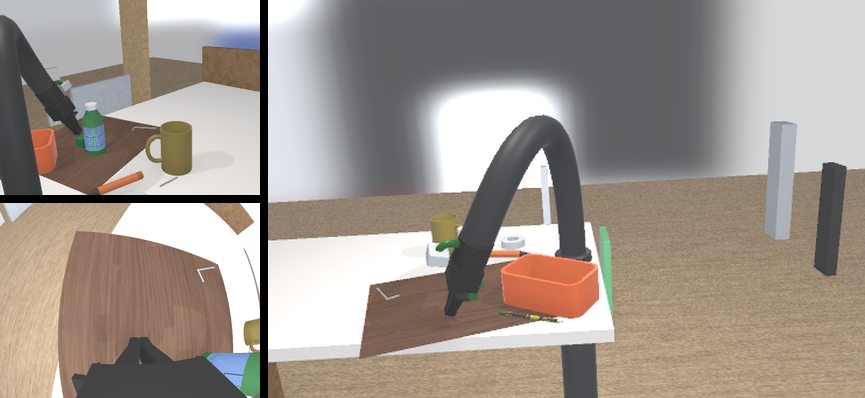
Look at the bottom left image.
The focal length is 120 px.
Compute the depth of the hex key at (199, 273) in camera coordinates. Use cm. About 19.5 cm from the camera.
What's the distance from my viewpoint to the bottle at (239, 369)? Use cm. Depth: 7.7 cm.
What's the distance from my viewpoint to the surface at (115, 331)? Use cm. Somewhere near 12.9 cm.
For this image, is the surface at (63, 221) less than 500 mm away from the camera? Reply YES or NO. NO
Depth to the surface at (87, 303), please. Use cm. 12.9 cm from the camera.
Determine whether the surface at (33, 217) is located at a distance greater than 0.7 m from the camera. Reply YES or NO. YES
